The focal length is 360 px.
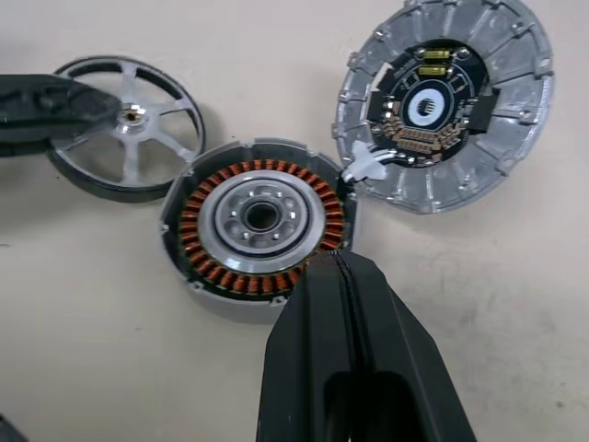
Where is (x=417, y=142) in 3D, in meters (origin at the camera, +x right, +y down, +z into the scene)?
(0.055, -0.034, 0.156)

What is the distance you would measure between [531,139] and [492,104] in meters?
0.020

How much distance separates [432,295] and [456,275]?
1.6 centimetres

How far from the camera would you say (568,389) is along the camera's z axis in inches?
5.89

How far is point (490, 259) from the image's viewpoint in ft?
0.580

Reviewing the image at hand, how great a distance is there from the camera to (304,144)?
0.592 ft

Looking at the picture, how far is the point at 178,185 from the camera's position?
17.0 cm

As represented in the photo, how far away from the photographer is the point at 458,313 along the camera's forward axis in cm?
16.5

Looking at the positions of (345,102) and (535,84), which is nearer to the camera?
(535,84)

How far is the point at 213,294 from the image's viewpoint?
0.148 metres

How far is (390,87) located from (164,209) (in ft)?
0.378

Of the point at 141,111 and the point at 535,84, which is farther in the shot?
the point at 141,111

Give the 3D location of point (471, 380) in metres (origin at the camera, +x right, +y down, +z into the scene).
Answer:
(0.077, 0.067, 0.152)

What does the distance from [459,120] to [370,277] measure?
0.328ft

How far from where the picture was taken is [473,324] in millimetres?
163

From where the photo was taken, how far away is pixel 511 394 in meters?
0.149

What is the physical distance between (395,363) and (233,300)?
0.323 feet

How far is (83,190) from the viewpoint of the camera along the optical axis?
191mm

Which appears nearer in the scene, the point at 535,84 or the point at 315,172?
the point at 535,84

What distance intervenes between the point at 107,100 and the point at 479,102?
6.64 inches

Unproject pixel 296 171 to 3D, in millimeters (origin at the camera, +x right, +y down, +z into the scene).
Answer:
(3, -24, 179)
